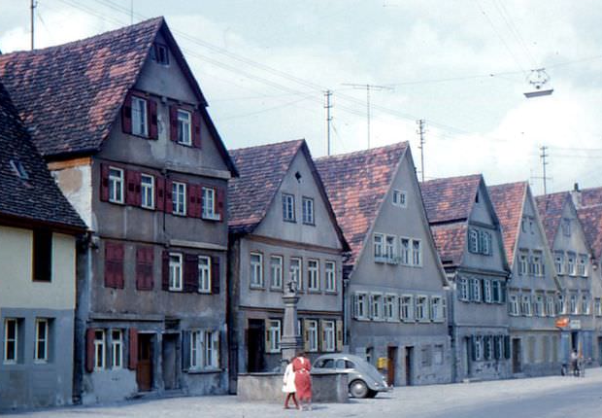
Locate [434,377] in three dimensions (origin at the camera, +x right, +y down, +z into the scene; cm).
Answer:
(701, 885, 5679)

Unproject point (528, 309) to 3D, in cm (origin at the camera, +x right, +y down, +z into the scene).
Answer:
(1461, 645, 6930)

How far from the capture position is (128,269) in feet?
119

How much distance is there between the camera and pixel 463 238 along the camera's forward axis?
2372 inches

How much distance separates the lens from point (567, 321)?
67.5 meters

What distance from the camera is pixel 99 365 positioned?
114ft

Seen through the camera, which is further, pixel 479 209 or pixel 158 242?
pixel 479 209

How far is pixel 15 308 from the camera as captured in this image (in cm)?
3136

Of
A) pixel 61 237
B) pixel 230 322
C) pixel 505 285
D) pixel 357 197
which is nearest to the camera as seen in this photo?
pixel 61 237

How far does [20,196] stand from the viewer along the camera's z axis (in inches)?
1260

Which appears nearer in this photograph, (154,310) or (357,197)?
(154,310)

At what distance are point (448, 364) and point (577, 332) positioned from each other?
69.2 feet

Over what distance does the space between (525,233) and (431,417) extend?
4448 centimetres

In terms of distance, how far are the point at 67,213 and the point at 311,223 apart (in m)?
15.9

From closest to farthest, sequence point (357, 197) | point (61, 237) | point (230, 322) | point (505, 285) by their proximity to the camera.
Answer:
point (61, 237) < point (230, 322) < point (357, 197) < point (505, 285)

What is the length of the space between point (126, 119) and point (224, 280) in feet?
26.1

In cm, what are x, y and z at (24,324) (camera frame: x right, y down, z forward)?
(-808, 337, 3177)

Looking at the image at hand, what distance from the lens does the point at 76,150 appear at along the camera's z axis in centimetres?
3526

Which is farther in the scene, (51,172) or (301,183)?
(301,183)

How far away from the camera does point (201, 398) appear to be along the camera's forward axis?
124ft

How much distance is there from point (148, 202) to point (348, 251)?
15.0 meters

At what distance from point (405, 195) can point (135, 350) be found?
2277cm

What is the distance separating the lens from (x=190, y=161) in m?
39.9
